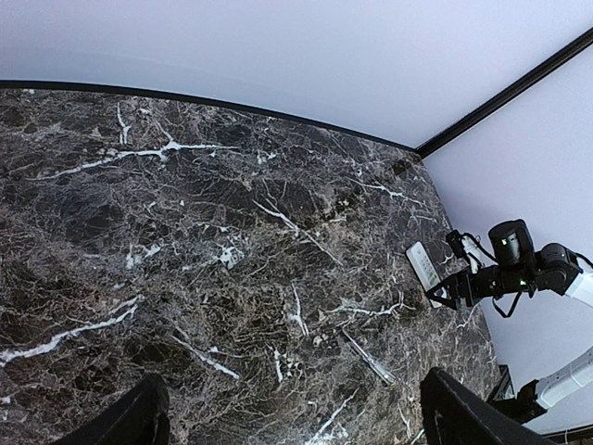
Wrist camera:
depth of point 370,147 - 28 inches.
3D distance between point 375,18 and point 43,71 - 19 inches.
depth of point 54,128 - 12 inches.
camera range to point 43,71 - 12 inches.
